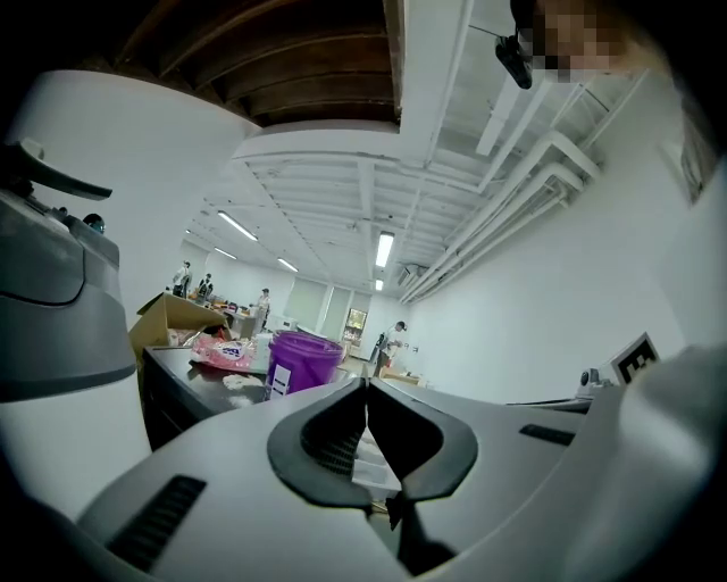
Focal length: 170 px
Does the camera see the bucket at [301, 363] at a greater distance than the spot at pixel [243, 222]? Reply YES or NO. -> NO.
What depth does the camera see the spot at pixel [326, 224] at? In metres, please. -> 2.96
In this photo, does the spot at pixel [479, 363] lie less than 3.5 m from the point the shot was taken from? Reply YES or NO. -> YES.
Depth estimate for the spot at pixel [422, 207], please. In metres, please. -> 1.93
